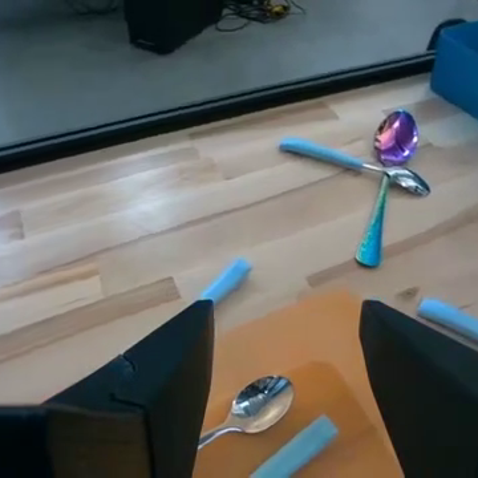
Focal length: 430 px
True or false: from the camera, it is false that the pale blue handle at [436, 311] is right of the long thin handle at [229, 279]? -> false
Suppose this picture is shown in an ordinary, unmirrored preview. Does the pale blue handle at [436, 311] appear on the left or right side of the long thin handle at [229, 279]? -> right
